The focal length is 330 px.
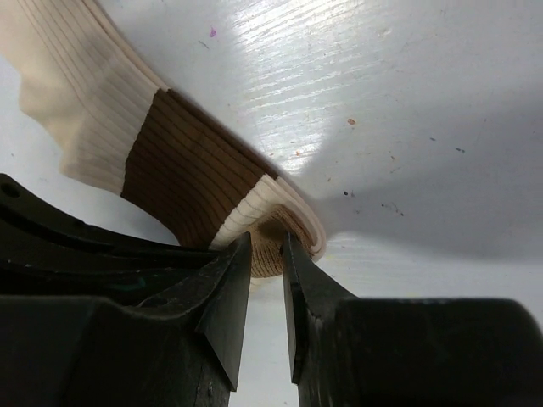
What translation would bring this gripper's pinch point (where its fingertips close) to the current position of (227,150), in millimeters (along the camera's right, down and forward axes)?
(-18, -42, 7)

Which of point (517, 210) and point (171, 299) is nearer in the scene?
point (171, 299)

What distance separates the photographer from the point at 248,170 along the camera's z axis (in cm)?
15.5

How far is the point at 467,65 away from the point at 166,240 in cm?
18.8

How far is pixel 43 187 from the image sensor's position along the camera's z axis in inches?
9.98

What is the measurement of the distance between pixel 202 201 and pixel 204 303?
104mm

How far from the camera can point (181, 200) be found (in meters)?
0.182

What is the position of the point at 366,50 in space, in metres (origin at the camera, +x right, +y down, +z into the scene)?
(0.031, -0.052, 0.115)

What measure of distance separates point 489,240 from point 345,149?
6.6 centimetres

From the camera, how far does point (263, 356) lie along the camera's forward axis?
9.28 inches

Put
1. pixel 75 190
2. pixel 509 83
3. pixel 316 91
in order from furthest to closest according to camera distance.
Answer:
pixel 75 190, pixel 316 91, pixel 509 83

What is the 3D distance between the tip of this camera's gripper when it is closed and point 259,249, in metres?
0.022

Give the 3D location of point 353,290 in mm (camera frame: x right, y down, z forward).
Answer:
(38, 45, 170)

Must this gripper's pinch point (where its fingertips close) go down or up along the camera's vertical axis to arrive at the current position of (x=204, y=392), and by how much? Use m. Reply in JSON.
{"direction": "down", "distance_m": 0.027}

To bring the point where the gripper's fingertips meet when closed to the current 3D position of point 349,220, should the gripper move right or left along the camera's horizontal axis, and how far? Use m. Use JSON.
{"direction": "right", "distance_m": 0.037}

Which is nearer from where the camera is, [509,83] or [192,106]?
[509,83]

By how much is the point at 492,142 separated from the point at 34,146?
272 mm

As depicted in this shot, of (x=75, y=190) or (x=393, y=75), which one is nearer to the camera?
(x=393, y=75)

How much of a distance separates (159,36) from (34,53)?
85 mm

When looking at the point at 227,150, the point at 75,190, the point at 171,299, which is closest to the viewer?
the point at 171,299

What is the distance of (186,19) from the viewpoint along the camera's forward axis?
13.7cm

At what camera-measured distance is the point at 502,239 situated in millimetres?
126

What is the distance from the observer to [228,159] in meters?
0.157

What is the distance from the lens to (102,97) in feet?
0.558

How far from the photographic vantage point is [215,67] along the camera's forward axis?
0.142 m

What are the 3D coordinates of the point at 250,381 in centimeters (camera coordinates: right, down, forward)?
(-2.2, 14.1, 26.1)

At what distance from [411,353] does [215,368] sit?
70 mm
